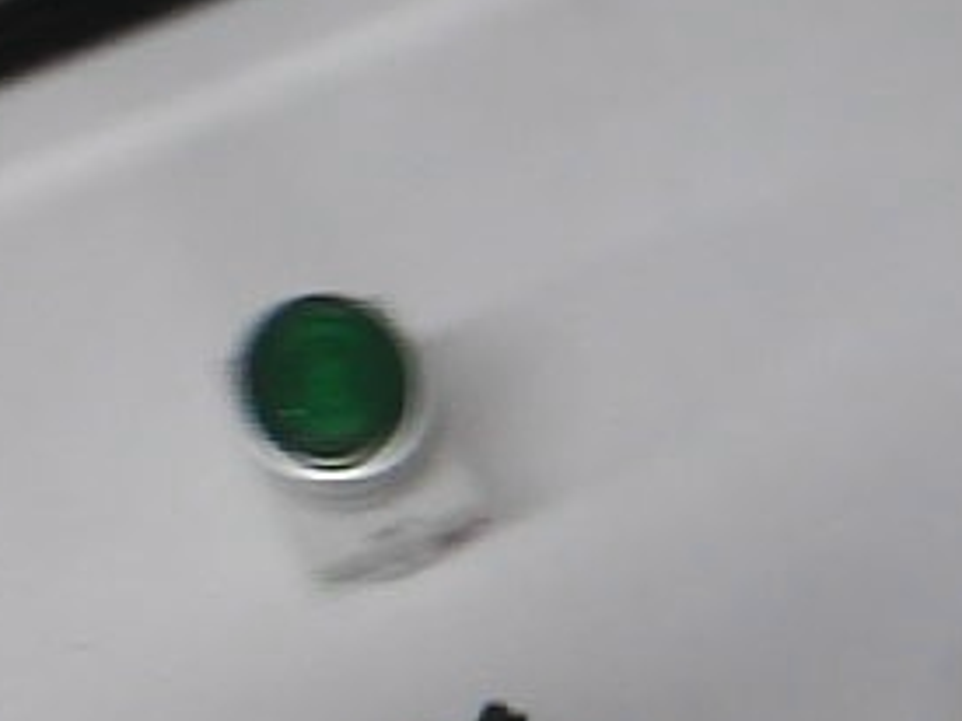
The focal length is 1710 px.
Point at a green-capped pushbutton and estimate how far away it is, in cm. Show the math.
Location: (330, 386)
Edges: (280, 309), (375, 452)
Apparent size = sqrt((375 - 280)^2 + (452 - 309)^2) = 172 px
Real size ≈ 2.3 cm
Distance = focal length * real size / apparent size = 1710 * 2.3 / 172 = 22.9 cm
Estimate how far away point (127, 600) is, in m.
0.300
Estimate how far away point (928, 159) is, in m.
0.321
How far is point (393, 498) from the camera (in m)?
0.252
